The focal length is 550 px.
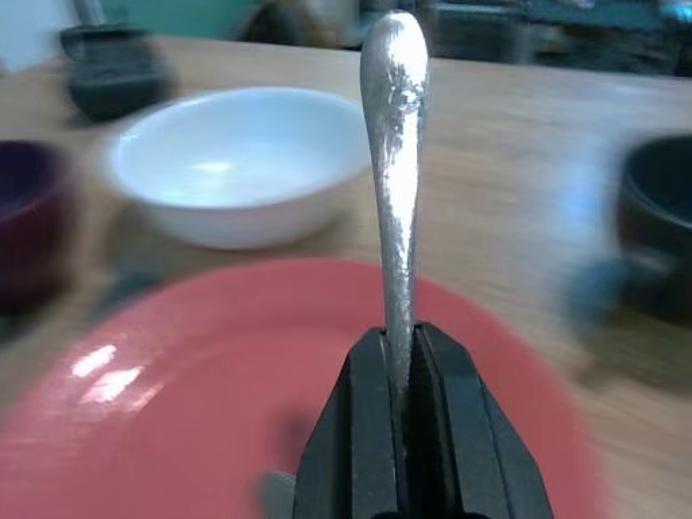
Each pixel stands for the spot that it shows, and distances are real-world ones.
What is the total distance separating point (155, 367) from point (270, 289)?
6.5cm

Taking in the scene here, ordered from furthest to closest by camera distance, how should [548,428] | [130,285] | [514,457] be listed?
[130,285] > [548,428] > [514,457]

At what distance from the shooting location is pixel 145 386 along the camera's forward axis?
0.733 ft

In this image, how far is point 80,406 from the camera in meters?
0.216

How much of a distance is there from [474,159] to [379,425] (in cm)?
35.4

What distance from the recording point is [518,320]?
25.9 centimetres

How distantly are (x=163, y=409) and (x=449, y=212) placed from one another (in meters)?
0.208

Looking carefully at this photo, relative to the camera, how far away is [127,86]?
48.8 cm

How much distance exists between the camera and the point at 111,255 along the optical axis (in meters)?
0.323

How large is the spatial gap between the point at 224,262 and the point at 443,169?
0.565ft

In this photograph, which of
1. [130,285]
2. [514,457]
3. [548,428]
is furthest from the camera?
[130,285]

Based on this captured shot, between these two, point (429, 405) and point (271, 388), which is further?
point (271, 388)

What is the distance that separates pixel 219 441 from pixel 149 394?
37 millimetres

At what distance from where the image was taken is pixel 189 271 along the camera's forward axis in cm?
30.8

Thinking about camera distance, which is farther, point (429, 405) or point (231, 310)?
point (231, 310)

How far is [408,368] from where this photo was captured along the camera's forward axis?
9.6 centimetres

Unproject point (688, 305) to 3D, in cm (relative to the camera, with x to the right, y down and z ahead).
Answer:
(15.2, 2.0, 24.4)

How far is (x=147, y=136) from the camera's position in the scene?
330 millimetres

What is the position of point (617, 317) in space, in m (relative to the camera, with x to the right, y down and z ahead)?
(0.129, 0.027, 0.260)

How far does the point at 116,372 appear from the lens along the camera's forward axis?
22.6cm

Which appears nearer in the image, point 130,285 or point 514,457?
point 514,457

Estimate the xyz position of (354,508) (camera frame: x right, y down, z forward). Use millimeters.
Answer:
(1, 29, 63)

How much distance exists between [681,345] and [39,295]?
0.315m
